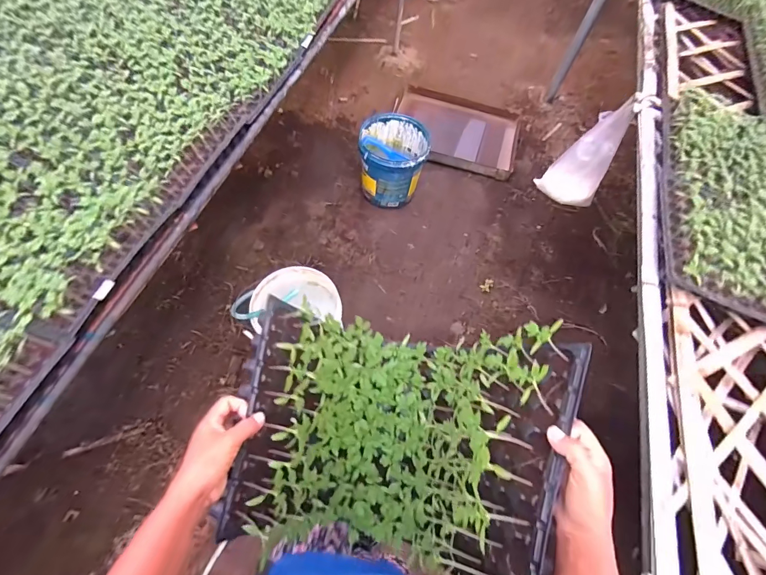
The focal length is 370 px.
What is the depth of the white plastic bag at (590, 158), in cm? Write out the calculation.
Edges: (540, 191), (636, 97)
Actual size ≈ 45.5 cm
Size in the image = √((636 − 540)² + (191 − 97)²) = 134 px
Depth = focal length × actual size ÷ size in the image = 370 × 45.5 ÷ 134 = 125.6 cm
